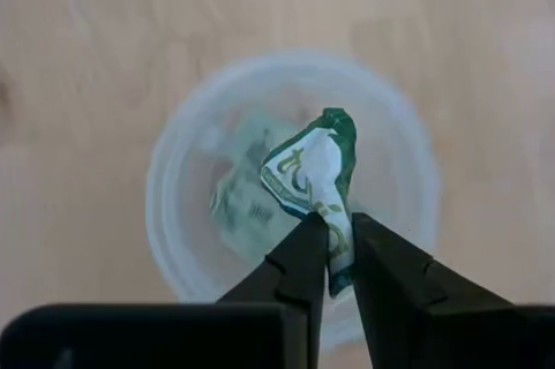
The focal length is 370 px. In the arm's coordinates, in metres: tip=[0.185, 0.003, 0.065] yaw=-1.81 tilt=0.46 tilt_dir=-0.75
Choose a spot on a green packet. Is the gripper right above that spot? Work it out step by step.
Green packet: pixel (306, 171)
Spot straight below the gripper: (285, 207)
Error right in the picture ≈ -0.010 m (measured in the arm's xy plane; from this camera angle, the point appears right of the landing spot)
Error up in the picture ≈ 0.016 m
Picture right, in the arm's axes = (cos(yaw), sin(yaw)) = (cos(-1.81), sin(-1.81)) = (-0.237, -0.972)
Picture up, in the arm's axes = (-sin(yaw), cos(yaw)) = (0.972, -0.237)
Move = error right × picture right + error up × picture up = -0.010 × (-0.237, -0.972) + 0.016 × (0.972, -0.237) = (0.018, 0.006) m
New position = tip + move = (0.185, 0.003) + (0.018, 0.006) = (0.203, 0.009) m
Distance to move = √(0.018² + 0.006²) = 0.019 m
Lined up (within 0.02 m)? 0.019 < 0.02, so yes
